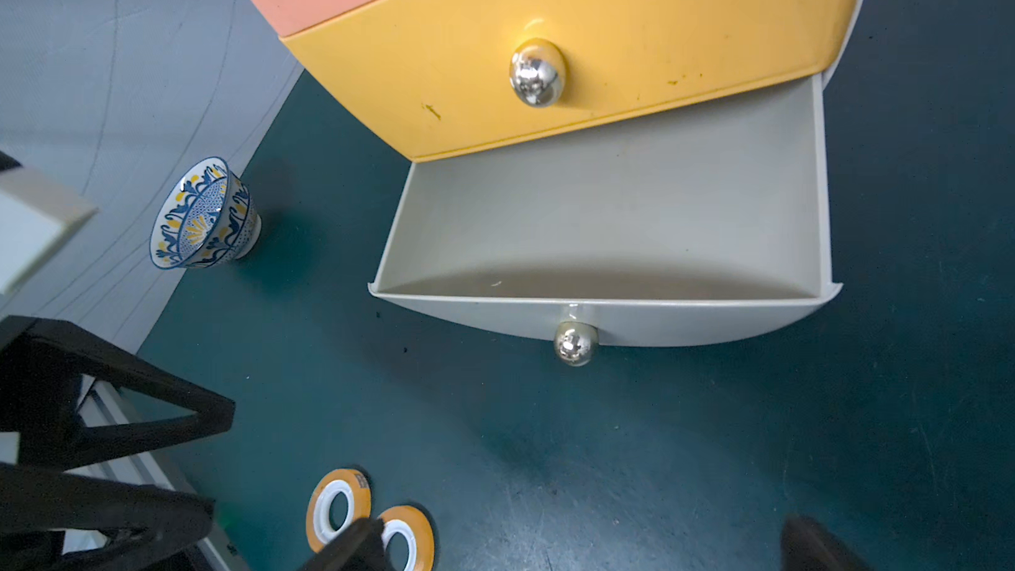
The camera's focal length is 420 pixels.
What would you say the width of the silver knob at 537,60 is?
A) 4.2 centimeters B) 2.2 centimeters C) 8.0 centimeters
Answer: B) 2.2 centimeters
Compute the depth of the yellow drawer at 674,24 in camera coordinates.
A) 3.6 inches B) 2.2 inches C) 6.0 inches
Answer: C) 6.0 inches
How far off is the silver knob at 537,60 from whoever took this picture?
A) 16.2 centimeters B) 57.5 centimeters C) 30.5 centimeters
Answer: A) 16.2 centimeters
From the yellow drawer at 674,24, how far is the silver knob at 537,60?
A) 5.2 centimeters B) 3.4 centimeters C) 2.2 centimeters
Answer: A) 5.2 centimeters
